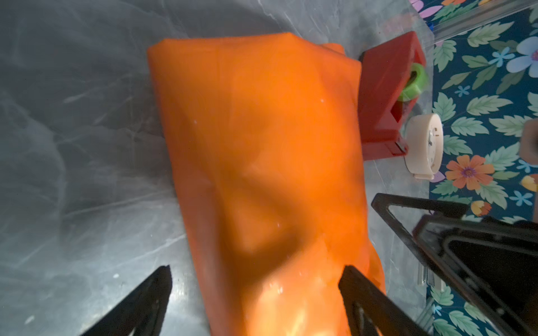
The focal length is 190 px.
forward TCP travel left to the red tape dispenser at (383, 96): 7.5 inches
lateral correction for the green roll at (413, 81): Right
axial distance tip to the green roll at (413, 81): 7.6 inches
the paper at (262, 146) lateral offset from the gripper axis: 0.1 inches right
the red tape dispenser at (383, 96) left-right offset from the gripper axis: 6.4 inches right
the paper at (262, 146) forward offset from the gripper tips along the tool axis: 1.1 inches
